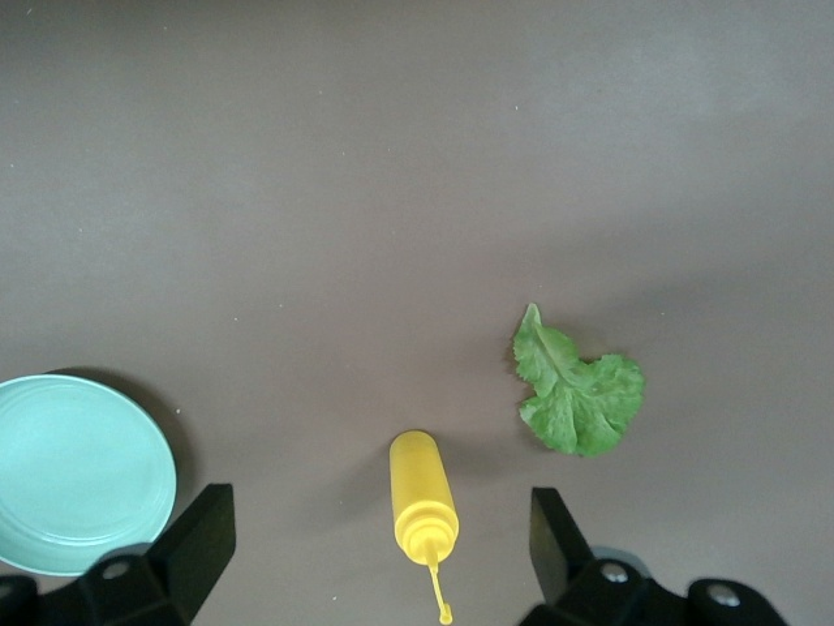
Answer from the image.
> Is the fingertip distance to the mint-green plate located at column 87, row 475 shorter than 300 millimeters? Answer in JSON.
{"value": false}
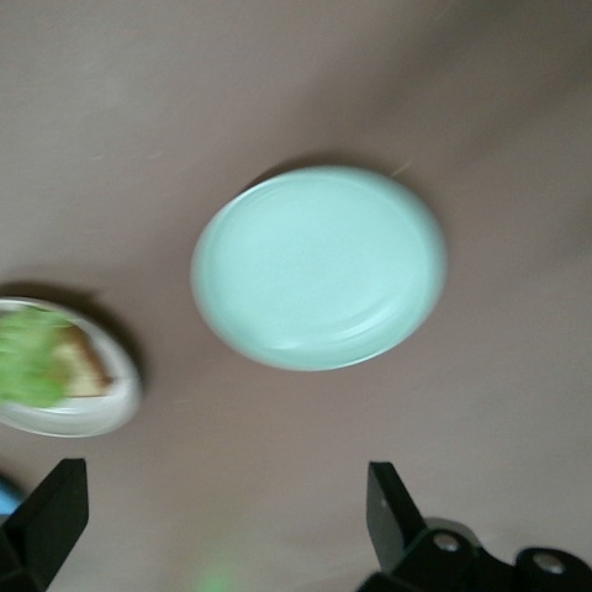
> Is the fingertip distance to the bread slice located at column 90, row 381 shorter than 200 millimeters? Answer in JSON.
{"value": false}
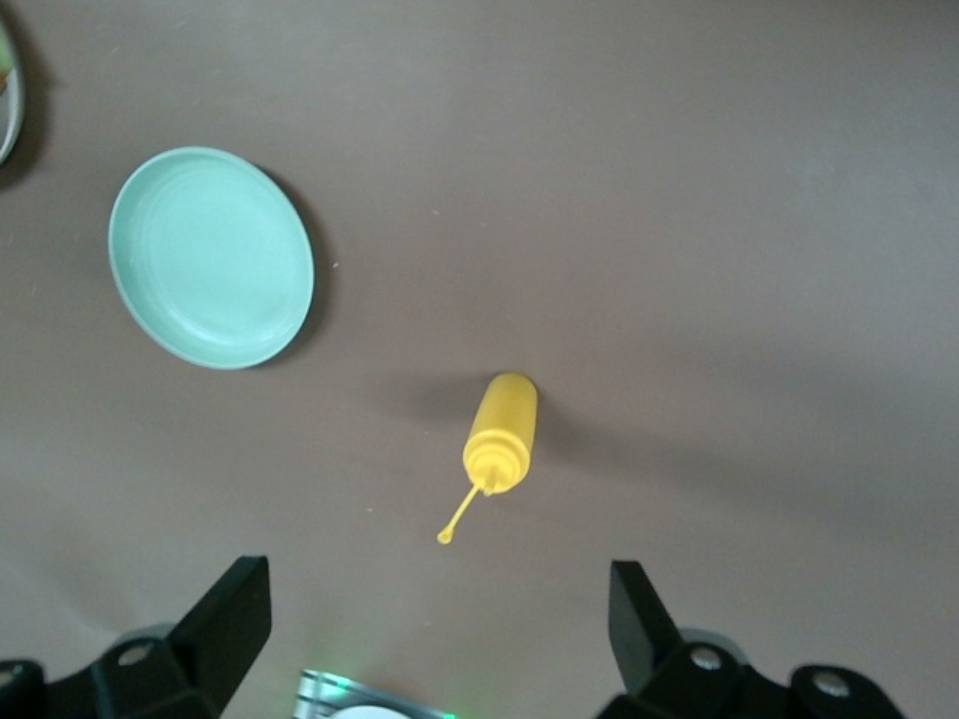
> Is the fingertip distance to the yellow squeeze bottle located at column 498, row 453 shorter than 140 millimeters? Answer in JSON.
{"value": false}
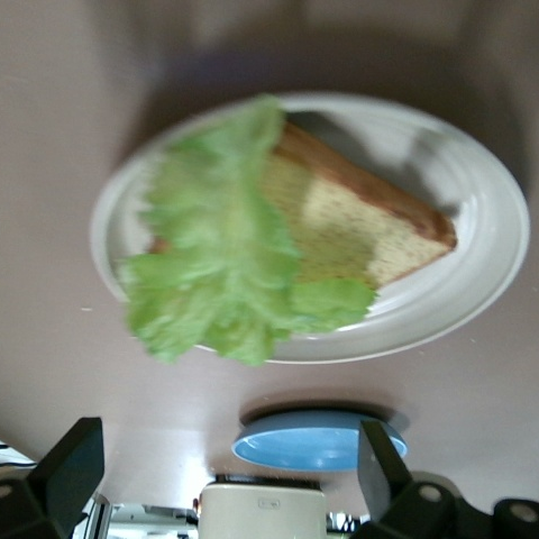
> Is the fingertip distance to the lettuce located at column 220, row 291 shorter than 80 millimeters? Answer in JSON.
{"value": true}
